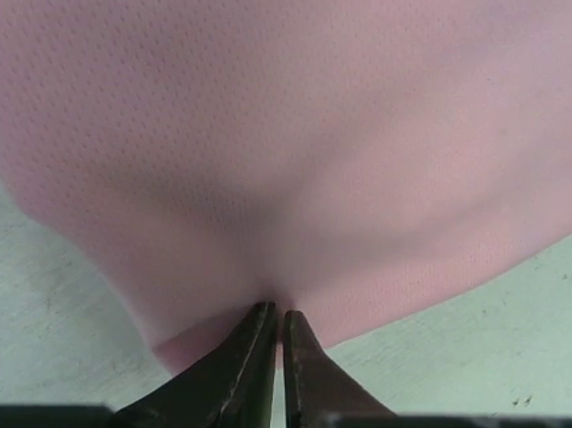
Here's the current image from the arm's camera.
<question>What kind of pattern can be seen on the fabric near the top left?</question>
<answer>Rows of tiny dots or holes</answer>
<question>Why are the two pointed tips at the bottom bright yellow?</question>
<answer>They aren't yellow; they're dark, nearly black</answer>
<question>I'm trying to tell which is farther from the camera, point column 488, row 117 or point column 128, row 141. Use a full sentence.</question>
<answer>Comparing point column 488, row 117 with point column 128, row 141, the object at greater depth is point column 488, row 117.</answer>
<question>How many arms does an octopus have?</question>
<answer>Eight</answer>
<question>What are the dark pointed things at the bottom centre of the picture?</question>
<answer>The gripper's fingers</answer>
